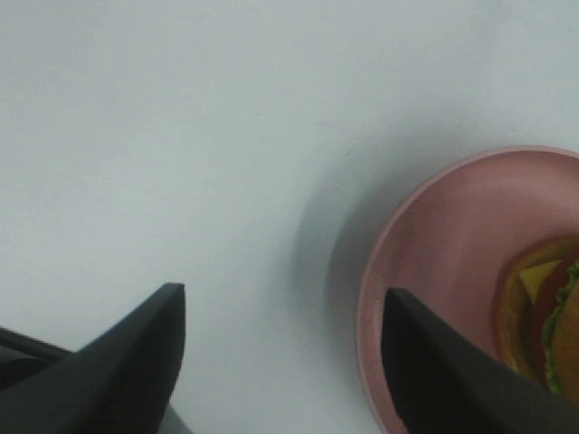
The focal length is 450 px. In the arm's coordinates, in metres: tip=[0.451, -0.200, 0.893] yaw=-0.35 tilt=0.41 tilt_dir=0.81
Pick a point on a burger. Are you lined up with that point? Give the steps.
Burger: pixel (536, 312)
Where the gripper would land: (242, 256)
Offset right in the picture ≈ 0.141 m
Offset up in the picture ≈ -0.023 m
Picture right, in the arm's axes = (cos(yaw), sin(yaw)) = (cos(-0.35), sin(-0.35)) = (0.939, -0.343)
Picture up, in the arm's axes = (-sin(yaw), cos(yaw)) = (0.343, 0.939)
Move = offset right * picture right + offset up * picture up = 0.141 * (0.939, -0.343) + (-0.023) * (0.343, 0.939) = (0.125, -0.070) m
Goal = tip + move = (0.451, -0.200) + (0.125, -0.070) = (0.576, -0.270) m
Length of the move = sqrt(0.125^2 + (-0.070)^2) = 0.143 m
Lined up (within 0.02 m)? 0.143 >= 0.02, so no
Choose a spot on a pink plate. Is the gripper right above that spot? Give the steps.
Pink plate: pixel (505, 199)
Where the gripper would land: (242, 256)
Offset right in the picture ≈ 0.159 m
Offset up in the picture ≈ 0.034 m
Picture right, in the arm's axes = (cos(yaw), sin(yaw)) = (cos(-0.35), sin(-0.35)) = (0.939, -0.343)
Picture up, in the arm's axes = (-sin(yaw), cos(yaw)) = (0.343, 0.939)
Move = offset right * picture right + offset up * picture up = 0.159 * (0.939, -0.343) + 0.034 * (0.343, 0.939) = (0.161, -0.023) m
Goal = tip + move = (0.451, -0.200) + (0.161, -0.023) = (0.612, -0.223) m
Length of the move = sqrt(0.161^2 + (-0.023)^2) = 0.163 m
Lined up (within 0.02 m)? 0.163 >= 0.02, so no
